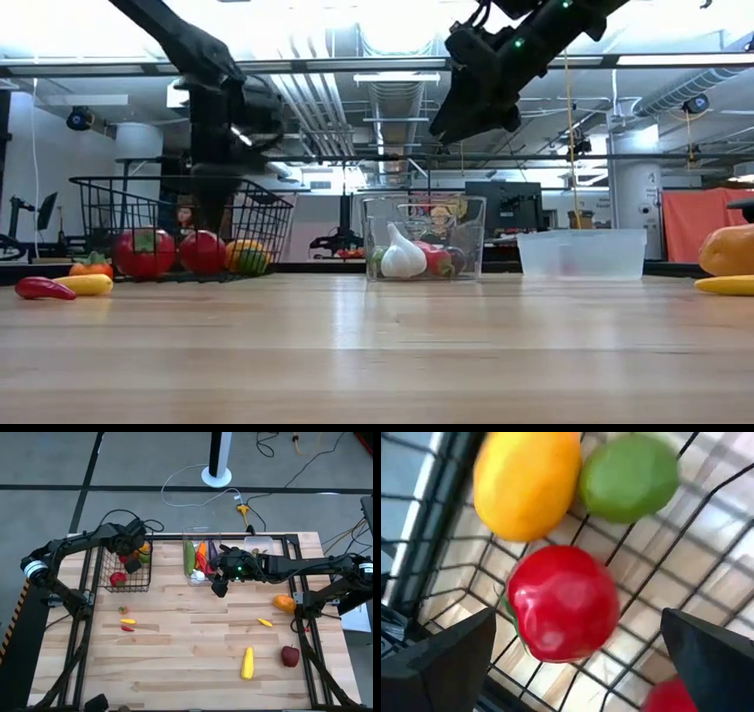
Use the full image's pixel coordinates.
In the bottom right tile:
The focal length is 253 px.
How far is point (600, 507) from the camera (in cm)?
13.0
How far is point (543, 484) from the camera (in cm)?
12.3
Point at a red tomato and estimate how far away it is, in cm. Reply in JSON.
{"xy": [562, 603], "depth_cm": 12.1}
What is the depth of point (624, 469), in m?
0.121
